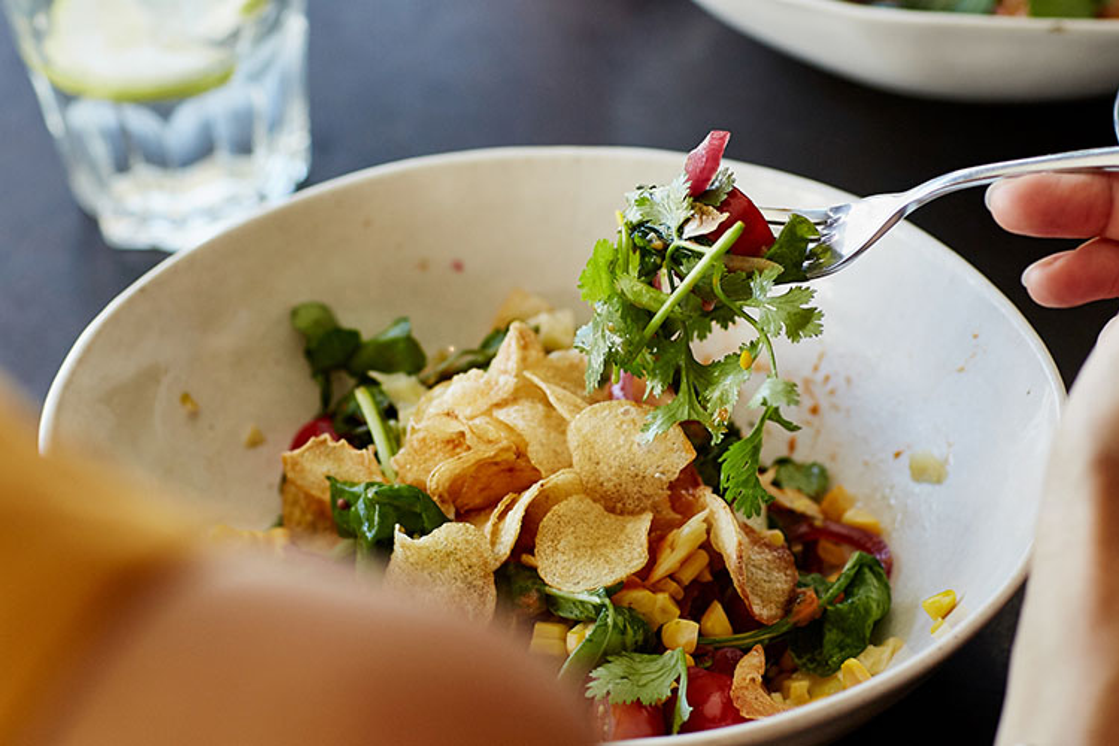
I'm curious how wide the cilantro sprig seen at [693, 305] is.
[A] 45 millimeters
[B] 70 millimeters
B

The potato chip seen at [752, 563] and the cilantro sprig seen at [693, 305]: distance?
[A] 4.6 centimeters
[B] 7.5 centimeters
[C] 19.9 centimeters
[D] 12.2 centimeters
B

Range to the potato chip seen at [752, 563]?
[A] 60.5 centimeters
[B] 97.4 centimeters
A

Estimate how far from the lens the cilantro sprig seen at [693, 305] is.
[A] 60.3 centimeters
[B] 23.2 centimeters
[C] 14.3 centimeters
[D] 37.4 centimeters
A

